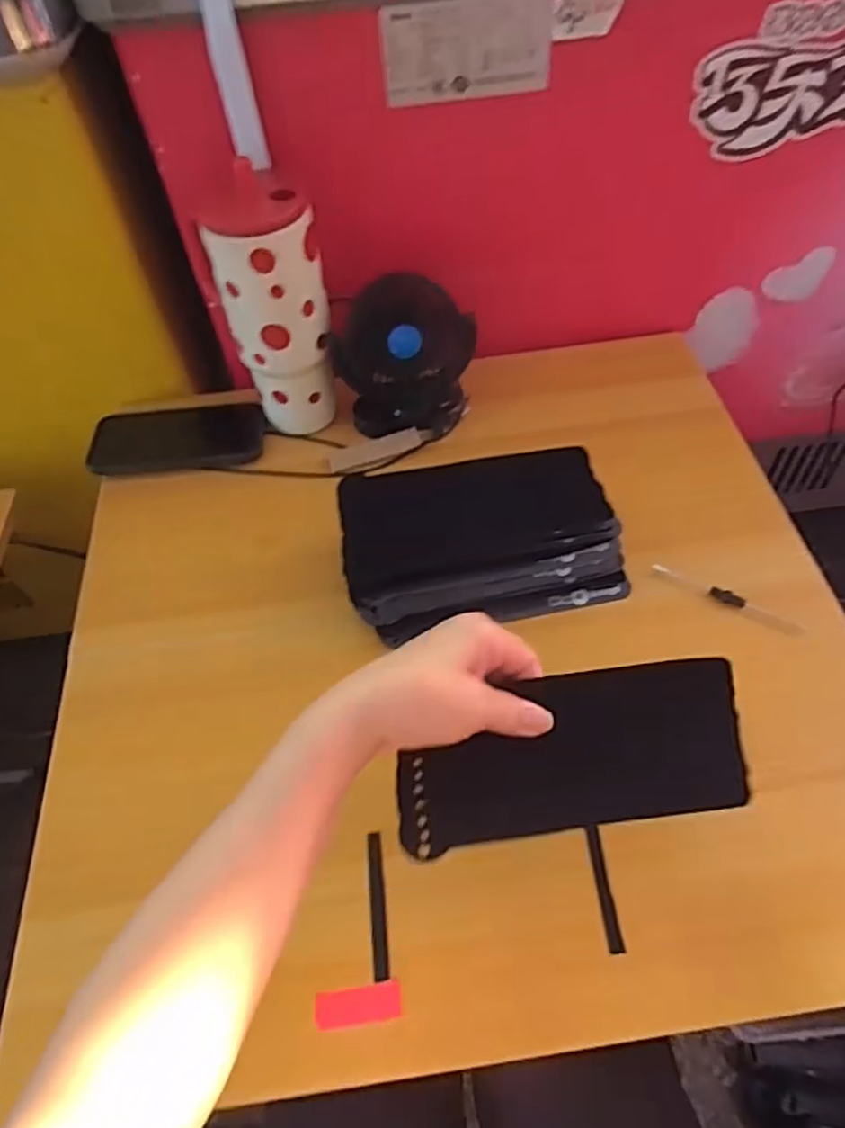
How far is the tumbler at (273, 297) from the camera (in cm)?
61.1
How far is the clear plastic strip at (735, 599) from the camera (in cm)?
54.1
